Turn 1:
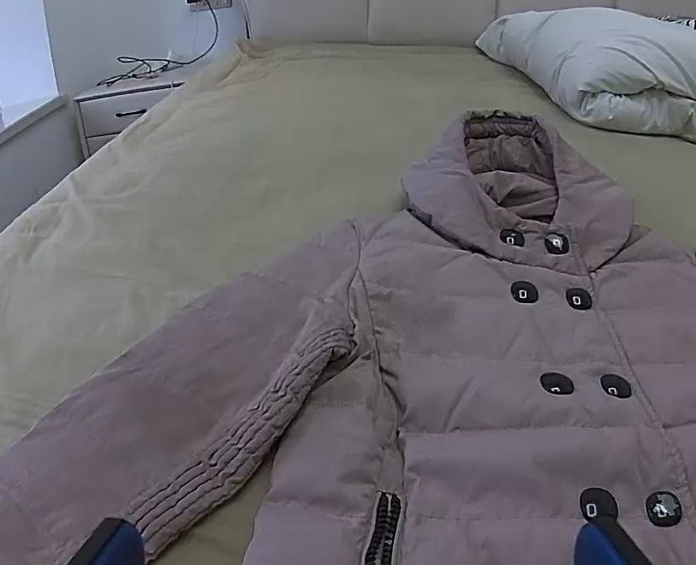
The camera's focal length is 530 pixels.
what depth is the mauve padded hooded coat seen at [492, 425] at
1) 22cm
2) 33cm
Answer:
2)
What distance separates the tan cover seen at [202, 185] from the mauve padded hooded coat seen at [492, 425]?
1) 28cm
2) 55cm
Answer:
2)
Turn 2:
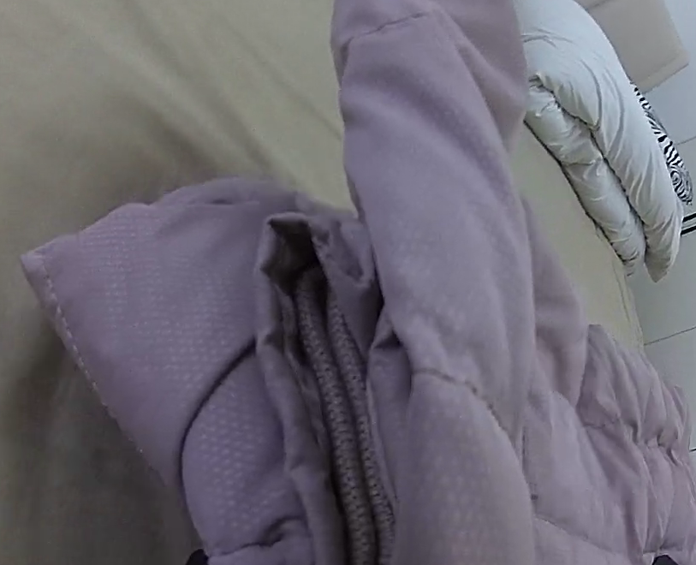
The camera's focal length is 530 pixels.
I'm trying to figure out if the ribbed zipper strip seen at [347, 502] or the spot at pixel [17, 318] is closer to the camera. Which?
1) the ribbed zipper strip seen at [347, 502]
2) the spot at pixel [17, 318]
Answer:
1)
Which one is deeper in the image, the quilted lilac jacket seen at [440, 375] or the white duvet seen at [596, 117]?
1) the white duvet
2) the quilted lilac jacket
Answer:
1)
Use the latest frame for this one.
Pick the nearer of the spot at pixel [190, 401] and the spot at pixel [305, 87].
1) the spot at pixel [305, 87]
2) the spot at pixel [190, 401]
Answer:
2)
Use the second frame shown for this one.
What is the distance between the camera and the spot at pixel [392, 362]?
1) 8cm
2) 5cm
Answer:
1)
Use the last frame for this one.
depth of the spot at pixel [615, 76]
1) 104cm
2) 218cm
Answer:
1)
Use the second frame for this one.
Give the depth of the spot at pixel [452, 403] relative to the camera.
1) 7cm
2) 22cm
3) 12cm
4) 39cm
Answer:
1)
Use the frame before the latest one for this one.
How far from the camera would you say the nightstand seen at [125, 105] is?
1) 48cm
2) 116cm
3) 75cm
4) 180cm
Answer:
4)
